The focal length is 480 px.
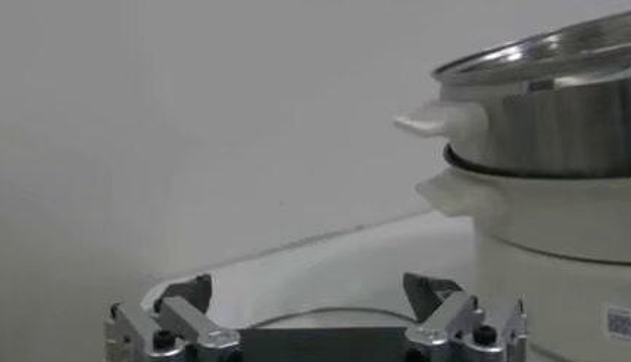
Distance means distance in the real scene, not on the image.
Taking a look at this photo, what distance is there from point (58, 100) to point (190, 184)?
21.9 centimetres

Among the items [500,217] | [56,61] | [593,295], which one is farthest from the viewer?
[56,61]

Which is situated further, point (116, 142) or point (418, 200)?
point (418, 200)

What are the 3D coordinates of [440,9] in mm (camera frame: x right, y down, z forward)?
(171, -236, 671)

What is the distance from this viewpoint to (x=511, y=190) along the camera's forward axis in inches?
13.24

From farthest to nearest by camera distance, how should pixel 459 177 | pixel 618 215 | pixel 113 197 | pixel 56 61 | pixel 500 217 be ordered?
pixel 113 197 > pixel 56 61 > pixel 459 177 > pixel 500 217 > pixel 618 215

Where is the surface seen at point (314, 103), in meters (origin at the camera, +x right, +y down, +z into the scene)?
(-0.004, -0.110, 0.686)

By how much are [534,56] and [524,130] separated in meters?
0.229

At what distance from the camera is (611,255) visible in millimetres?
306

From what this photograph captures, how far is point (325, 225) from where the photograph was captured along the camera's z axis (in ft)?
2.392

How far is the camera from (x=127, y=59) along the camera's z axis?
64.8cm

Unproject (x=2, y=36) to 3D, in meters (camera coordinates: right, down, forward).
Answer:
(-0.429, -0.198, 0.625)

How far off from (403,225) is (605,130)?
0.437 m

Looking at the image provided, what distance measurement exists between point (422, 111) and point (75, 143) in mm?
514

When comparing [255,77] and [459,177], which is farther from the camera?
[255,77]

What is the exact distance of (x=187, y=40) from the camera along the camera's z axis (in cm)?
65.0

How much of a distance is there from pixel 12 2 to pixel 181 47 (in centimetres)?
23.4

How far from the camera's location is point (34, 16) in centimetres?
62.3

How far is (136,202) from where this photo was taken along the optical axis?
0.696 metres

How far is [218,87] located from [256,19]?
0.349 feet

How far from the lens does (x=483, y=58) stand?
483mm

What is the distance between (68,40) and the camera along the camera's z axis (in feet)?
2.082
